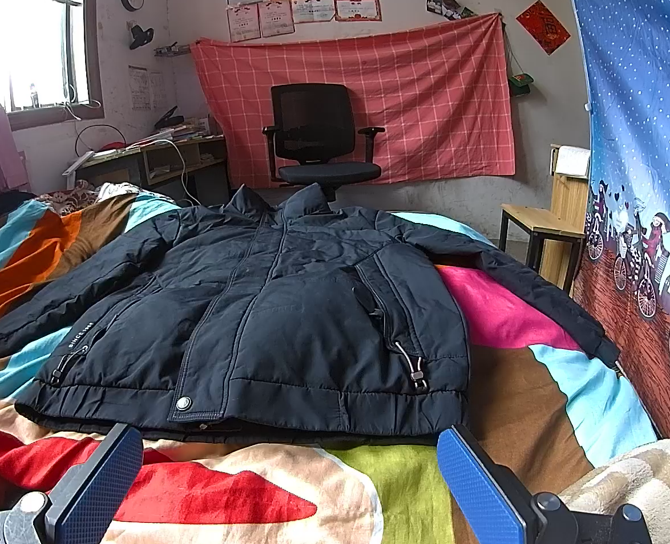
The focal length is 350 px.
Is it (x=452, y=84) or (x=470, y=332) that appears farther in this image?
(x=452, y=84)

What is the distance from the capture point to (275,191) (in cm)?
217.9

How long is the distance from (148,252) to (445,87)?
1.970 meters

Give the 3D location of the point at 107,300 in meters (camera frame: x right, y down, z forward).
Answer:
(-0.337, 0.032, 0.443)

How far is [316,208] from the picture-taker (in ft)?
2.597

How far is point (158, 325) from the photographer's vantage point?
13.35 inches

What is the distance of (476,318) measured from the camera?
42.3cm

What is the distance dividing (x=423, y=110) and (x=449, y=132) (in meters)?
0.206

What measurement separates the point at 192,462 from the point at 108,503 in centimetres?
20.8

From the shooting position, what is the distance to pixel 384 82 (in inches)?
73.21

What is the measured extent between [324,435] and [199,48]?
2.265 meters

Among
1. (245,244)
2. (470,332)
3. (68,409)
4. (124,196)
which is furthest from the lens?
(124,196)

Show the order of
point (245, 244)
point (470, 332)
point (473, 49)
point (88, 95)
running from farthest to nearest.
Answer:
point (473, 49) → point (88, 95) → point (245, 244) → point (470, 332)

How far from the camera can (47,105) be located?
3.039 feet

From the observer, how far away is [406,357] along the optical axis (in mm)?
320

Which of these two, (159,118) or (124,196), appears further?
(159,118)

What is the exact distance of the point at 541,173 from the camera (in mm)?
1993

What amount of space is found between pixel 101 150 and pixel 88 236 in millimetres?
741

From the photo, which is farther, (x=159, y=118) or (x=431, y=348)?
(x=159, y=118)

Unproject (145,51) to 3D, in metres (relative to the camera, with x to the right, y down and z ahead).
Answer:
(-1.025, -1.353, 1.536)

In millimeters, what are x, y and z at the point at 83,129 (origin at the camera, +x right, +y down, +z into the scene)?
(-1035, -671, 1132)

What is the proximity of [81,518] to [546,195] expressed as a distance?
256.9 cm

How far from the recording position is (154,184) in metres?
1.193
